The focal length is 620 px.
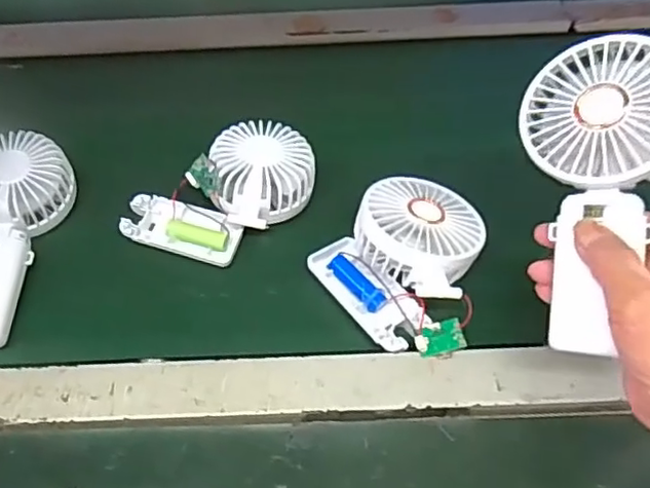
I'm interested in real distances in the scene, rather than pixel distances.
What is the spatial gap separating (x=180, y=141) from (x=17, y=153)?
0.21m

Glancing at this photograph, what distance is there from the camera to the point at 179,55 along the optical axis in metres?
0.64

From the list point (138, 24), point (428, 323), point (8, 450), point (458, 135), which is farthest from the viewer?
point (458, 135)

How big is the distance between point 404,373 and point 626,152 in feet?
0.61

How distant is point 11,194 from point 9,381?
0.15m

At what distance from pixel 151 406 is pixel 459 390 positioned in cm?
20.4

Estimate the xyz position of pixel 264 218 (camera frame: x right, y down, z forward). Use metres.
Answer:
(-0.052, -0.020, 0.481)

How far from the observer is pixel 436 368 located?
440 mm

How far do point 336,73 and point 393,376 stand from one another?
365 mm

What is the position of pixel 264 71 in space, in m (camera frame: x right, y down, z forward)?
(-0.071, -0.183, 0.654)

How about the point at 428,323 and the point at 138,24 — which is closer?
the point at 428,323

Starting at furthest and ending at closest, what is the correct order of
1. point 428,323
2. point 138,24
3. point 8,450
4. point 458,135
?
point 458,135
point 138,24
point 428,323
point 8,450

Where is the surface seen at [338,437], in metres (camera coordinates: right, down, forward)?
(0.003, 0.124, 0.407)

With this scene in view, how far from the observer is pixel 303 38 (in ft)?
2.09

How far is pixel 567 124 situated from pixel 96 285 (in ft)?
1.13

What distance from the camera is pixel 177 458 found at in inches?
15.12

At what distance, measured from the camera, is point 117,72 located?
0.63m

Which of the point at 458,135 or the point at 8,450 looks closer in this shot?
the point at 8,450

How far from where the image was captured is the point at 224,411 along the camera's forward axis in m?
0.40

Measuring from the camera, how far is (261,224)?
0.47 metres

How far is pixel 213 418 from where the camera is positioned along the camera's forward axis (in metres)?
0.40

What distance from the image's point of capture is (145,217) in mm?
484
